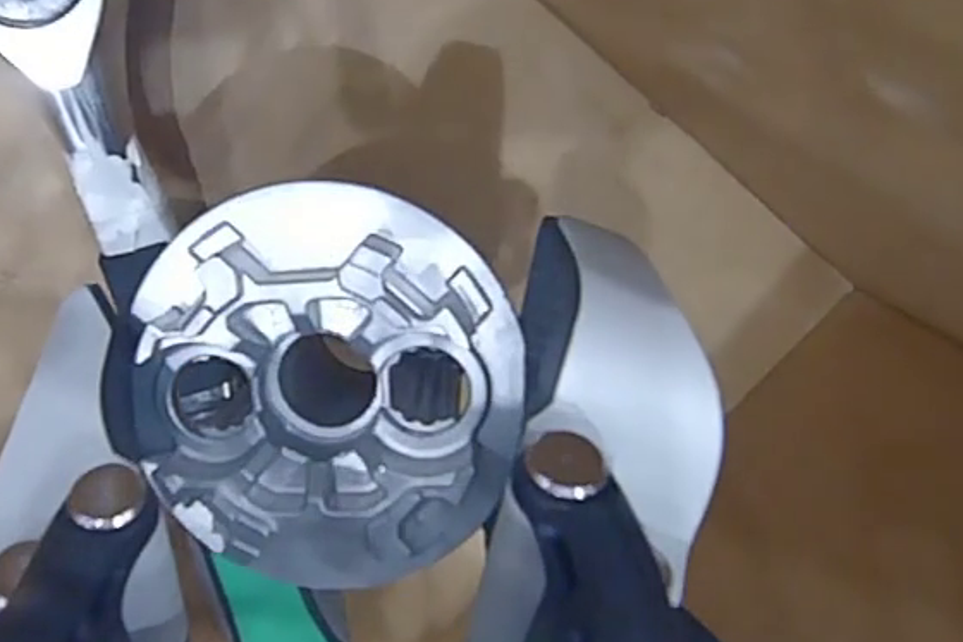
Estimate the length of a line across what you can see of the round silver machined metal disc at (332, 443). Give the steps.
True size ≈ 5.2 cm
Edges: (322, 183), (338, 587)
Apparent size = √((338 - 322)² + (587 - 183)²) = 404 px
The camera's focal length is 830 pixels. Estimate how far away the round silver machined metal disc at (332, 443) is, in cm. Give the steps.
Depth = focal length · true size / apparent size = 830 · 5.2 / 404 = 10.7 cm
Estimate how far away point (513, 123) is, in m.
0.17
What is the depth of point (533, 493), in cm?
8.1
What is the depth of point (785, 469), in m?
0.19
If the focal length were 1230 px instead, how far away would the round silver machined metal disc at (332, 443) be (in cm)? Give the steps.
Depth = focal length · true size / apparent size = 1230 · 5.2 / 404 = 15.8 cm
